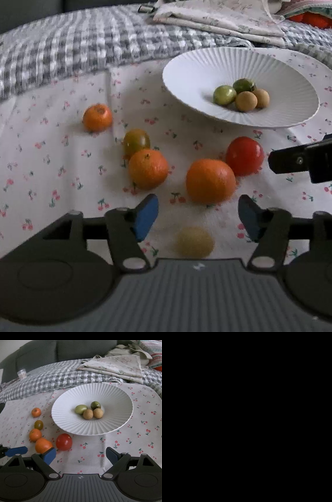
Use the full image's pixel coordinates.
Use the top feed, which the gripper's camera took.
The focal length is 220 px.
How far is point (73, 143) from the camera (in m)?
0.233
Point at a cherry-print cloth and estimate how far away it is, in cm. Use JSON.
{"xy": [40, 179], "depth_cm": 19.4}
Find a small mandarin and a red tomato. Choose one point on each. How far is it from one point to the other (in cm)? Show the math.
Small mandarin: at (97, 117), depth ≈ 23.7 cm
Red tomato: at (244, 155), depth ≈ 20.4 cm
Gap in the image plane ≈ 16.8 cm
Depth gap = 23.7 − 20.4 = 3.3 cm
Straight-line distance = √(gap in the image plane² + depth gap²) = √(16.8² + 3.3²) = 17.1 cm
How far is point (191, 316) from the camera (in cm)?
4.1
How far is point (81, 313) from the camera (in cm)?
3.6
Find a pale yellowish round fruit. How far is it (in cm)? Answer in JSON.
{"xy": [195, 242], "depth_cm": 14.6}
